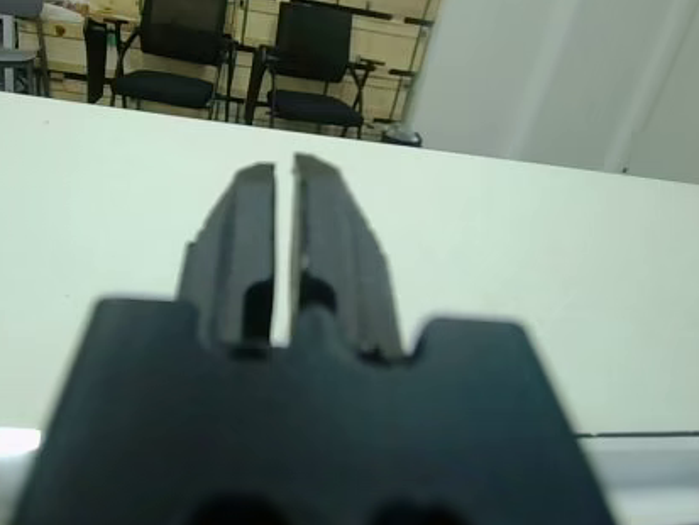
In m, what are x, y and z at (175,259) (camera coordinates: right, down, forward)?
(-0.116, -0.001, 0.323)

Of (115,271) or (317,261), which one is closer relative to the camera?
(317,261)

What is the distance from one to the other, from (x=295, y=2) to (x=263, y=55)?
1.135 ft

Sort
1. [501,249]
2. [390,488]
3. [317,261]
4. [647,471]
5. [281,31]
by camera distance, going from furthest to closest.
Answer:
1. [281,31]
2. [501,249]
3. [647,471]
4. [317,261]
5. [390,488]

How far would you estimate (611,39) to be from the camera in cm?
252.7

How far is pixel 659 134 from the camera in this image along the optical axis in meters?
2.613

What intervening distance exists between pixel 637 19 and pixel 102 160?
9.195ft

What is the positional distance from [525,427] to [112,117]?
630 mm

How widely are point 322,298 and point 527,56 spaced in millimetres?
2919

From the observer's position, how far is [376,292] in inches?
3.15

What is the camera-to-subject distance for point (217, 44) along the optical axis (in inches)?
96.92

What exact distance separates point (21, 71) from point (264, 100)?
1212mm

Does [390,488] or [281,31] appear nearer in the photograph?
[390,488]

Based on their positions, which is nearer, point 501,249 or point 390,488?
point 390,488

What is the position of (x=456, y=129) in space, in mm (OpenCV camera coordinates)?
(595, -750, 2865)

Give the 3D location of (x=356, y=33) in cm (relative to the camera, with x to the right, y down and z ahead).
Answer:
(4.3, -126.8, 269.3)

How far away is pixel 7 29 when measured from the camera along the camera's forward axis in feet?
6.360

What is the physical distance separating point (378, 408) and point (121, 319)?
3.2 cm

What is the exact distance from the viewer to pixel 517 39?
103.07 inches

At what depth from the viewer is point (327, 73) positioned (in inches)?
101.91

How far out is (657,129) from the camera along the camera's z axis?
2.608m

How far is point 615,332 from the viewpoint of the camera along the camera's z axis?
37.6 cm

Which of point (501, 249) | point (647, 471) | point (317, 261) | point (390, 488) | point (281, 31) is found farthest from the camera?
point (281, 31)
